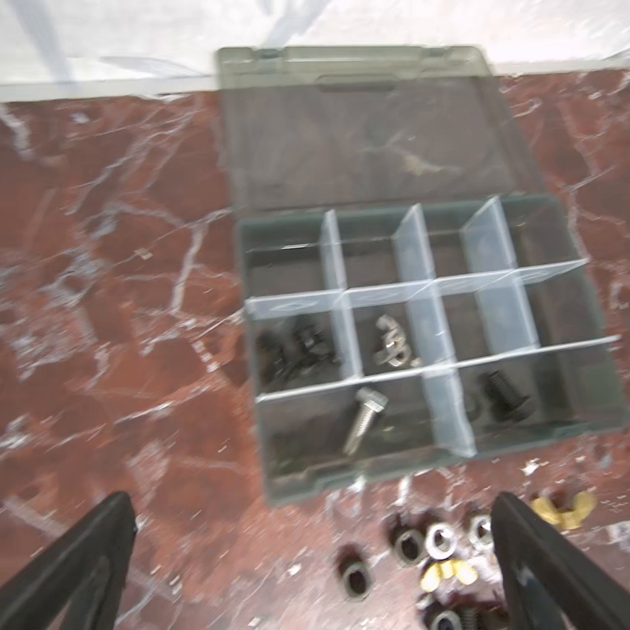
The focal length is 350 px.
(1) If the black screw located at (515, 405) were shoved sideways into the silver screw located at (372, 401), which side of the black screw located at (515, 405) would take the hit, left or right, as the camera sees it?
Solution: left
(2) To grab the black screw located at (515, 405), should the operator jog the gripper to the right or left, as seen in the camera image?
Solution: right
